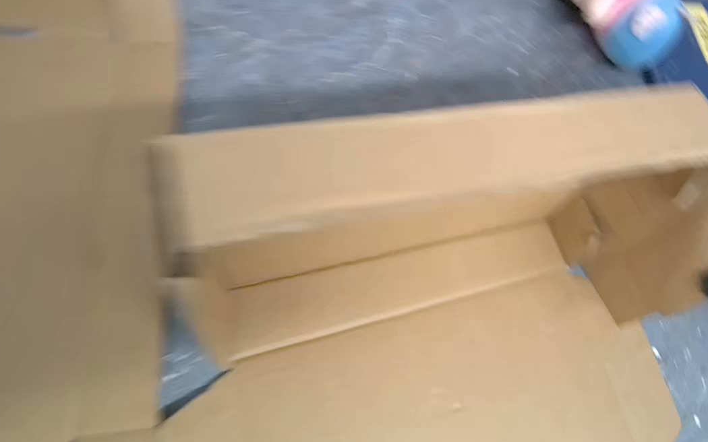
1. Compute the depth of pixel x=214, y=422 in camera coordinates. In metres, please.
0.281 metres.
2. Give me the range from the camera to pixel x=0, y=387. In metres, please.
Close to 0.276 metres.
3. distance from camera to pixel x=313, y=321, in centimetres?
Close to 31.6 centimetres.
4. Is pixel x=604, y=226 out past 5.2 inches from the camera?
Yes
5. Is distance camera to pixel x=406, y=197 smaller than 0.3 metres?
Yes
